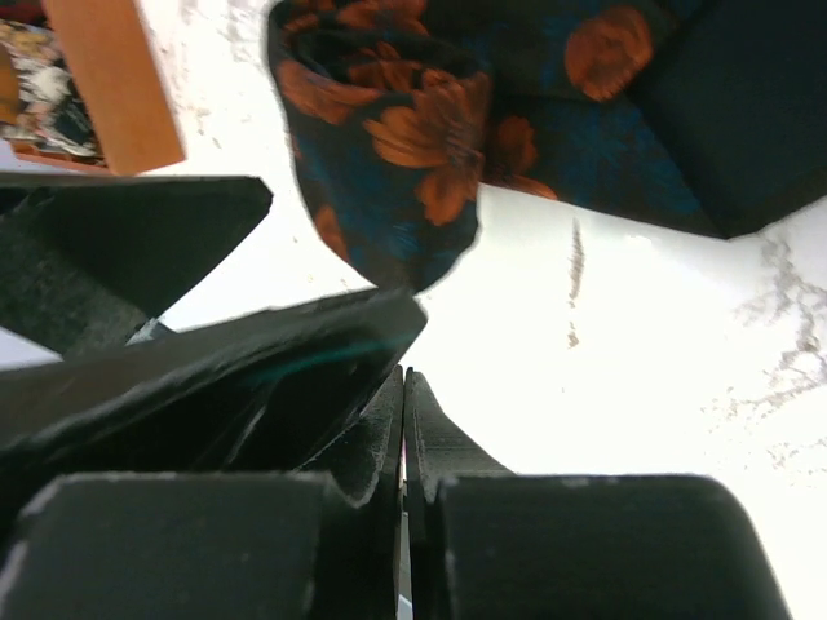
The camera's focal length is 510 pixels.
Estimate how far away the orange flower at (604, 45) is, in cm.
13.8
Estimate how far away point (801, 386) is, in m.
0.15
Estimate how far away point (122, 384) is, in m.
0.07
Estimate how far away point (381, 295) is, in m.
0.10
